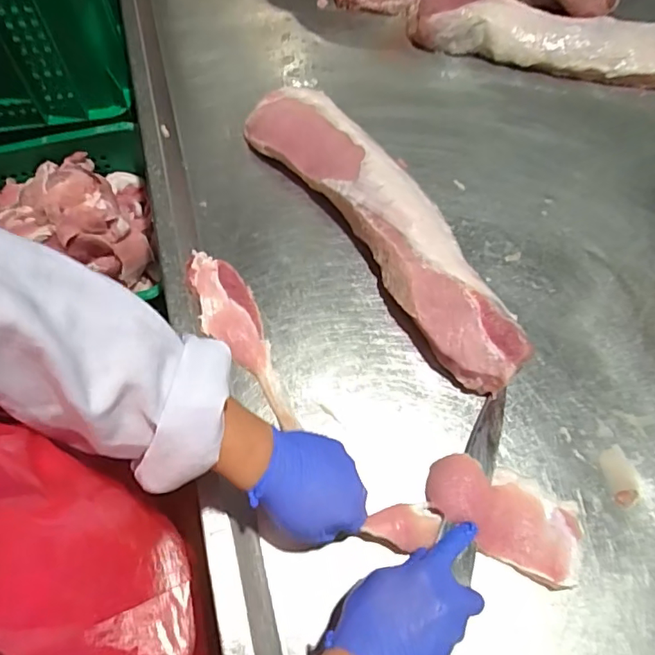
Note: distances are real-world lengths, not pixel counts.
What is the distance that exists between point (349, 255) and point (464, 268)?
0.484 feet

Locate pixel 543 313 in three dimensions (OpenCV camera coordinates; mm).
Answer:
(271, -17, 645)

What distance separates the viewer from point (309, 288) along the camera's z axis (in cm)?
64.0

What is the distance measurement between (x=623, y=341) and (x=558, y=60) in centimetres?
52.9

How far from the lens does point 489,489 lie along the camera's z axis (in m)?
0.516

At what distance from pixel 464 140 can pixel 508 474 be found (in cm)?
50.0

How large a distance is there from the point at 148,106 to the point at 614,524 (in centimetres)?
77.9

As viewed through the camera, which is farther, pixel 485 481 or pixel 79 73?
pixel 79 73

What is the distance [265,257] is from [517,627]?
486 millimetres

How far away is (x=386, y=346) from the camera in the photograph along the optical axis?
609 millimetres

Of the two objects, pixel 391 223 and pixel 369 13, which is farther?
pixel 369 13

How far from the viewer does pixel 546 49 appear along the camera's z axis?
86.9cm

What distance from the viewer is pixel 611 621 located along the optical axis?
488 millimetres

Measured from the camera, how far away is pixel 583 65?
86.5 cm

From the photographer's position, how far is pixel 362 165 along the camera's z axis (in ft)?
2.170

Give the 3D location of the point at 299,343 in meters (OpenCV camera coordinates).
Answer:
(-0.033, 0.019, 0.611)

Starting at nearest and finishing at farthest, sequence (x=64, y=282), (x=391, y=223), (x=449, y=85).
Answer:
(x=64, y=282) < (x=391, y=223) < (x=449, y=85)

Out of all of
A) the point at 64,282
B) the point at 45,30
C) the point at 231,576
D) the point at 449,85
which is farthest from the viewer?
the point at 449,85

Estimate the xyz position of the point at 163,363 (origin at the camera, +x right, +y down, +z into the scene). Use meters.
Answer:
(-0.117, 0.025, 0.365)

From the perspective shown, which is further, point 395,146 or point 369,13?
point 369,13

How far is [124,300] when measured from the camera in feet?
1.196

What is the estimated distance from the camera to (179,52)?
2.796 ft

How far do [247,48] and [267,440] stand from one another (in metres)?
0.725
